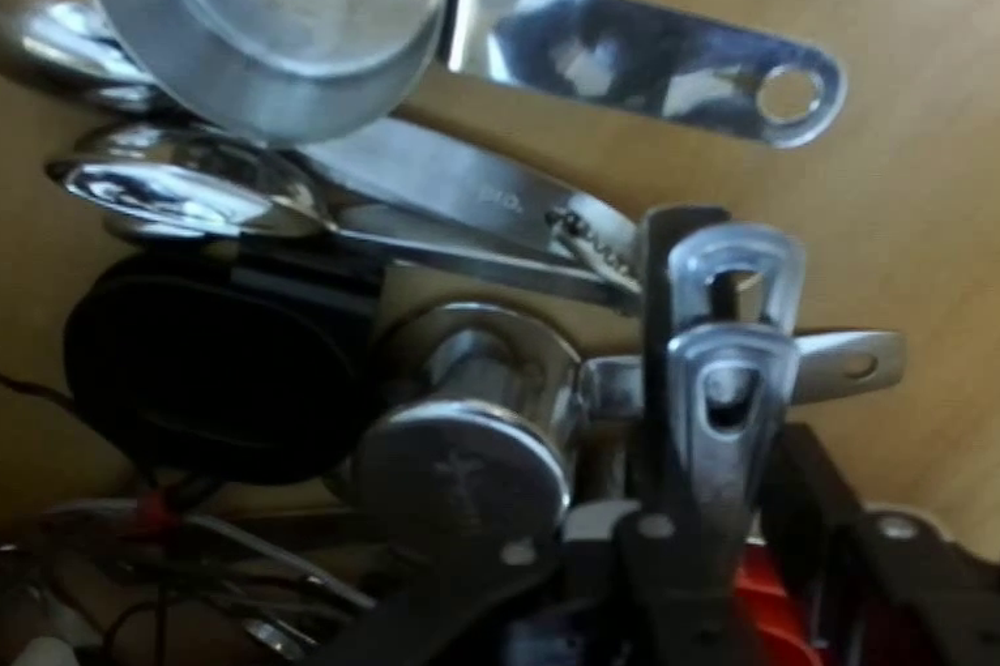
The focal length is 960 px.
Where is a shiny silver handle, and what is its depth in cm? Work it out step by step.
Position in the image: (548, 35)
Edge pixels: (453, 9), (839, 109)
Span in the image = √((839 − 453)² + (109 − 9)²) = 399 px
Actual span ≈ 6.1 cm
Distance from the camera = focal length × actual span / span in the image = 960 × 6.1 / 399 = 14.7 cm
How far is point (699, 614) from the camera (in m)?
0.101
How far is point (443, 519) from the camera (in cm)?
20.7
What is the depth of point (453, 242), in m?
0.191
